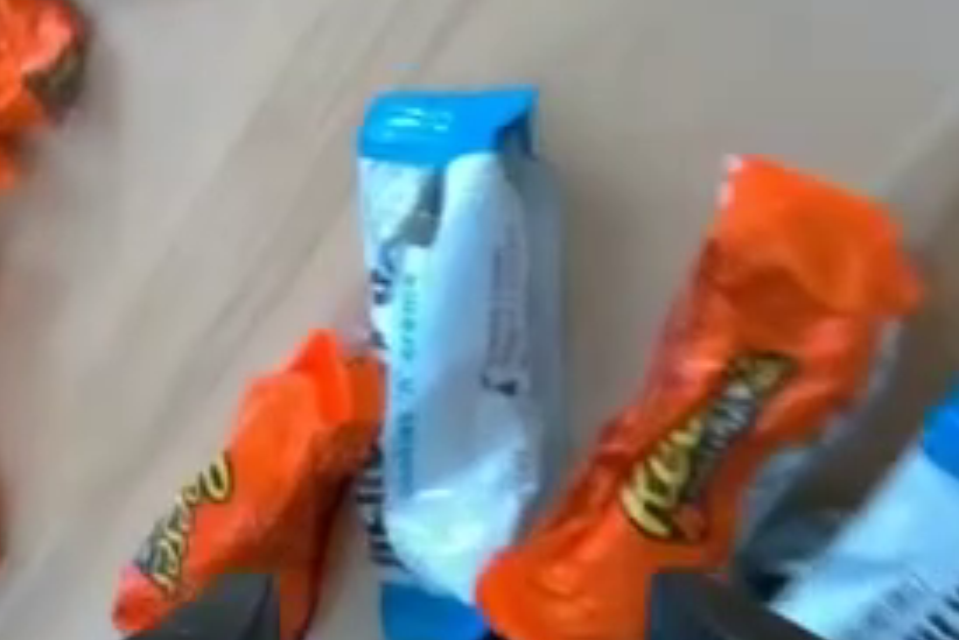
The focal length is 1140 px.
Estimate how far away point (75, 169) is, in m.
0.215
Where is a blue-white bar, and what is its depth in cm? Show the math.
Pixel: (453, 351)
Edges: (385, 374), (560, 366)
Apparent span = sqrt((560 - 385)**2 + (374 - 366)**2) = 175 px
True span ~ 2.7 cm
Depth = focal length * true span / apparent span = 1140 * 2.7 / 175 = 17.6 cm
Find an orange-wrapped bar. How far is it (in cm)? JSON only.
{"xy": [680, 456], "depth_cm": 15.6}
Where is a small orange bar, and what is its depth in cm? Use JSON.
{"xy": [243, 491], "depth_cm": 17.8}
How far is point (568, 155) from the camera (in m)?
0.175
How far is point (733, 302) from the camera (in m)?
0.151
